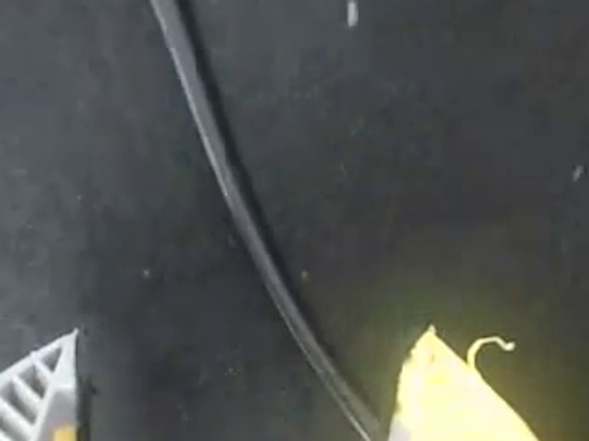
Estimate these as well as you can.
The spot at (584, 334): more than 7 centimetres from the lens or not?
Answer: Yes.
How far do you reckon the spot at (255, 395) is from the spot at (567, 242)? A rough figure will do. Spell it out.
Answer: Six centimetres.
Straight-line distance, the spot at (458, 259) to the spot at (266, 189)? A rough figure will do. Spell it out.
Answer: Three centimetres.
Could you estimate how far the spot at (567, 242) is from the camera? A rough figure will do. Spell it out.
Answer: Fourteen centimetres.
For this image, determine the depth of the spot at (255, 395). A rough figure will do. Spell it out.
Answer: Fourteen centimetres.
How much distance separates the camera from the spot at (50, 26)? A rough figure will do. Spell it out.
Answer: Thirteen centimetres.
